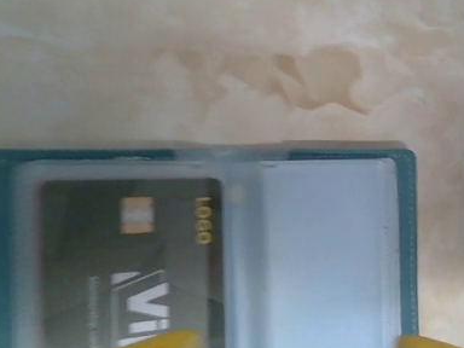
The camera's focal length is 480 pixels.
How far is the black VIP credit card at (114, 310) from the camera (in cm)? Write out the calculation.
Physical size ≈ 5.3 cm
Opposite edges: (43, 312), (223, 308)
Size in pixels = √((223 - 43)² + (312 - 308)²) = 180 px
Depth = focal length · physical size / size in pixels = 480 · 5.3 / 180 = 14.1 cm
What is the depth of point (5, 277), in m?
0.132
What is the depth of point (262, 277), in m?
0.164
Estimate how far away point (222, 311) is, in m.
0.157
